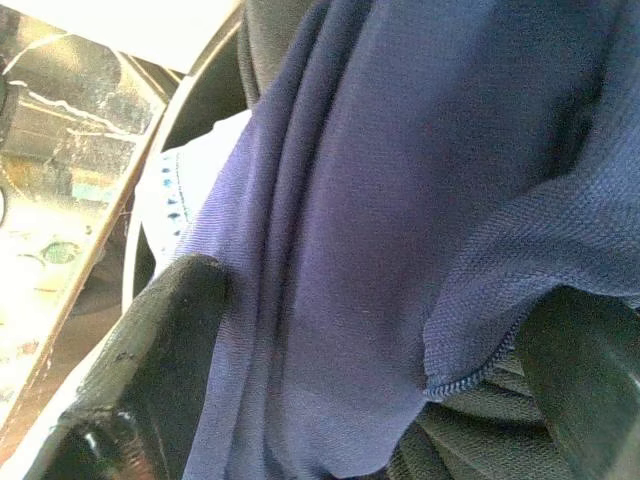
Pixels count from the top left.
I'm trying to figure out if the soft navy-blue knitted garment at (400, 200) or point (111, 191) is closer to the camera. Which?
soft navy-blue knitted garment at (400, 200)
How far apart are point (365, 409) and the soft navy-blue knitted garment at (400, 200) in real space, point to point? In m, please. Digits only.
0.05
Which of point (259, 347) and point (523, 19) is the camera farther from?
point (259, 347)
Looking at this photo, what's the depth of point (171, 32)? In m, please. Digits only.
0.20
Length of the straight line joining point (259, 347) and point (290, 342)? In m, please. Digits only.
0.01
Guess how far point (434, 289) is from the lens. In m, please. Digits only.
0.09
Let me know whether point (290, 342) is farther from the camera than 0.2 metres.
no
